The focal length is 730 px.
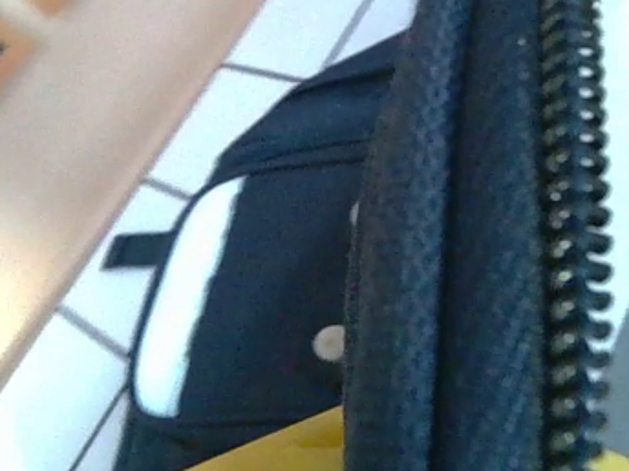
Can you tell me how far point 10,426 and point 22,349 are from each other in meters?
0.052

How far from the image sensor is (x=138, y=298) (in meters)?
0.459

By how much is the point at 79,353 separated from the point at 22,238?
9.3 centimetres

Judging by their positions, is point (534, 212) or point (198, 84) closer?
point (534, 212)

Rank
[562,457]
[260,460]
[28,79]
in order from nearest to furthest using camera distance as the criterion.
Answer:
[562,457] → [260,460] → [28,79]

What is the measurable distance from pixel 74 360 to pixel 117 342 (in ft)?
0.113

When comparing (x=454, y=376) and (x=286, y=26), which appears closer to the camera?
(x=454, y=376)

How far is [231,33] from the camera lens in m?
0.541

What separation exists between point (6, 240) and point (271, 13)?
0.776 ft

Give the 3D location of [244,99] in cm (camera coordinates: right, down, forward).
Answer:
(-4.7, -9.3, 49.5)

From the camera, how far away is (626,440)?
222 millimetres

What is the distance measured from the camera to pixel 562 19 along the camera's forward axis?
5.9cm

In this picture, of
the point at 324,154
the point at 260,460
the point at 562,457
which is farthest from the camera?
the point at 324,154

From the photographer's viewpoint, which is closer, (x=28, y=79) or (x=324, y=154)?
(x=324, y=154)

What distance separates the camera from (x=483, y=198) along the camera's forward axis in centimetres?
5.6

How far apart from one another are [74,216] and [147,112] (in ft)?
0.289

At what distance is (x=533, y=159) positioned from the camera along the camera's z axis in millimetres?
56

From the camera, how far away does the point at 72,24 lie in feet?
1.582

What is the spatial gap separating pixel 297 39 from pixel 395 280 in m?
0.461

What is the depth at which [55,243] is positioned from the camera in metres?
0.516

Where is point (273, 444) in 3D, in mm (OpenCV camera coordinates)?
(-4, 23, 82)

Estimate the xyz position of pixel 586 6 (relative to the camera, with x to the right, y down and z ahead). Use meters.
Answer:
(0.024, -0.020, 0.059)

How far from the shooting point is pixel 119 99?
517 mm
